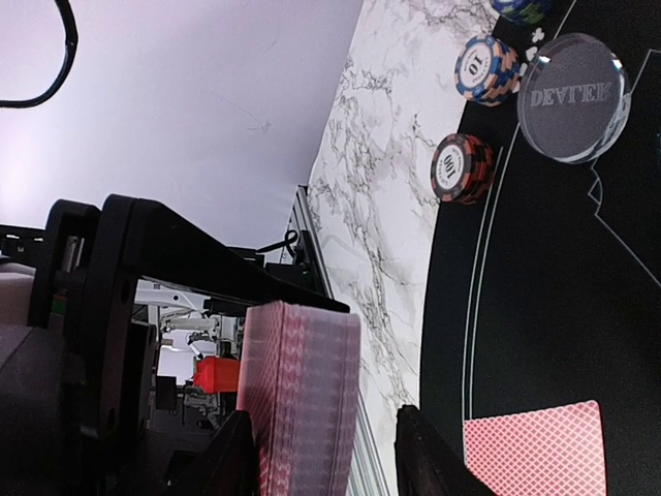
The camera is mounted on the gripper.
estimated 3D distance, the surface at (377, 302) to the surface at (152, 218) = 9in.
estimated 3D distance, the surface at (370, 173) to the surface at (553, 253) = 9in.
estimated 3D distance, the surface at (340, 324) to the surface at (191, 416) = 134in.
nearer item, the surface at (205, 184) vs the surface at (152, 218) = The surface at (152, 218).
